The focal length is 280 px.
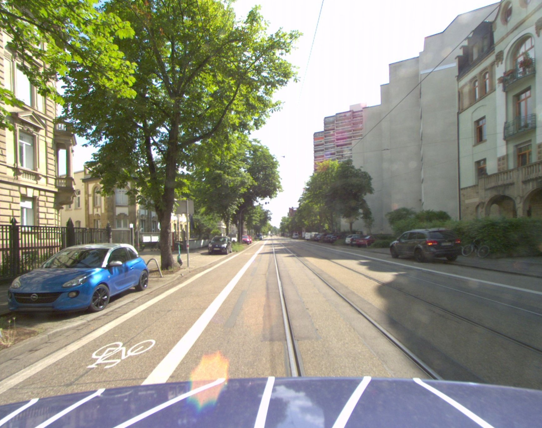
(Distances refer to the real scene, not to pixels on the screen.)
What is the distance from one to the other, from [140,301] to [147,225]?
27879 mm

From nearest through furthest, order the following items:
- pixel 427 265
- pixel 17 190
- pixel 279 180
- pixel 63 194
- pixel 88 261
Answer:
pixel 88 261 → pixel 427 265 → pixel 17 190 → pixel 63 194 → pixel 279 180

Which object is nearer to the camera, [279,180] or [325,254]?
[325,254]

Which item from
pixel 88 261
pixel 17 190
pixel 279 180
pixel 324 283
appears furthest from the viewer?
pixel 279 180

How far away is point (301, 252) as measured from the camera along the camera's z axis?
24.8 metres

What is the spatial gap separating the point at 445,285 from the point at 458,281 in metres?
1.05

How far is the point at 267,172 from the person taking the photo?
4014 centimetres

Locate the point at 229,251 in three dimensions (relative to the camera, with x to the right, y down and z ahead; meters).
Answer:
(-3.68, 3.39, 25.06)

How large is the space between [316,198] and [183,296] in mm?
47820

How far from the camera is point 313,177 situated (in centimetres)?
5371

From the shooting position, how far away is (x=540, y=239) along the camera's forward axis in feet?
46.6

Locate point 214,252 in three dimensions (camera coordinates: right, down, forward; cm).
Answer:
(-483, 334, 2426)

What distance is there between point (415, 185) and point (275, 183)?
63.6ft

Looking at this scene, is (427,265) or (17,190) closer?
(427,265)

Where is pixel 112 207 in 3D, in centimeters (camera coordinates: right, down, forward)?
(-1639, -60, 2971)

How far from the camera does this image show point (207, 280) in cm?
1095

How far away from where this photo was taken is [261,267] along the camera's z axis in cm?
1401

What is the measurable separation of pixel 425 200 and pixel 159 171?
95.7 ft

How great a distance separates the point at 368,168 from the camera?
5491 centimetres

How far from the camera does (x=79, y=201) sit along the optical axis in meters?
32.7

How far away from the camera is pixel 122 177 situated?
47.8 feet

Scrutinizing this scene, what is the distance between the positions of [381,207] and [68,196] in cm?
4834

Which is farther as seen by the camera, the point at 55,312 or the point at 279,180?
the point at 279,180
